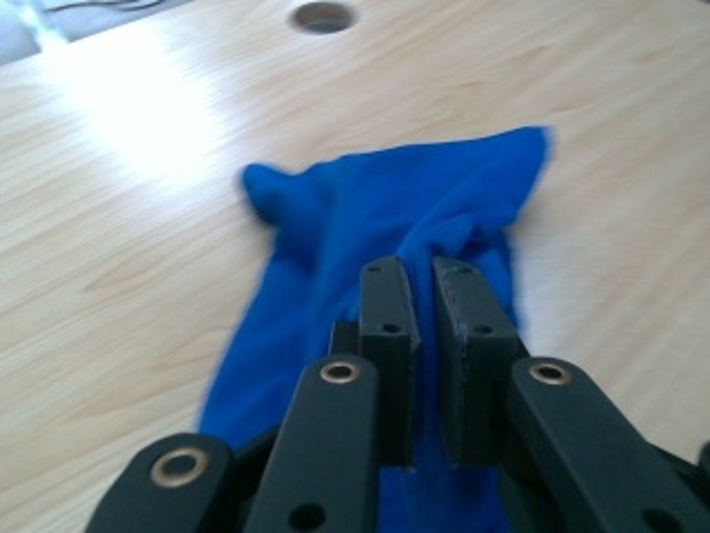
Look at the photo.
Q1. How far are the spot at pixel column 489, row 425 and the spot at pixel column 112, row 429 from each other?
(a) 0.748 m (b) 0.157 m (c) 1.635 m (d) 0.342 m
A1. b

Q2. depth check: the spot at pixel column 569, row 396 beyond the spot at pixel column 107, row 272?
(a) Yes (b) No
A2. b

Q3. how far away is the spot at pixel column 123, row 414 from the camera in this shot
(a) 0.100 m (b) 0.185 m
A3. b

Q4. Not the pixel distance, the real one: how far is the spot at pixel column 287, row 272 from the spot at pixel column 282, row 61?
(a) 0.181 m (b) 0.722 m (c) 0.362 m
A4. a

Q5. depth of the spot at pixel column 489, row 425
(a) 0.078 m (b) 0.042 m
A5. a

